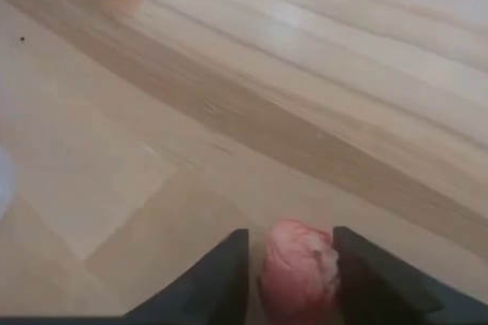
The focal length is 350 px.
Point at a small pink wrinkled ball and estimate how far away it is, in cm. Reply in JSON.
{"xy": [299, 278], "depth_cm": 8.9}
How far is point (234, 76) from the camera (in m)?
0.145
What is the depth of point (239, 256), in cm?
8.4
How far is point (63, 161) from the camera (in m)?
0.132
